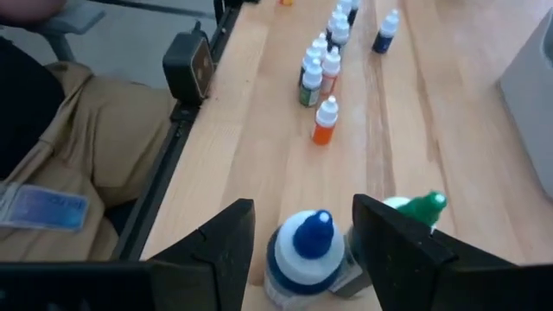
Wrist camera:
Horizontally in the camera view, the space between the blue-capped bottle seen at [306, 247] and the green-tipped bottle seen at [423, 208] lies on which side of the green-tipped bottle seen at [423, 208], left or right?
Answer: left
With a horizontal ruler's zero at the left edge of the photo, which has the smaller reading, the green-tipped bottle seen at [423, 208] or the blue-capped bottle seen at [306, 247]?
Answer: the blue-capped bottle
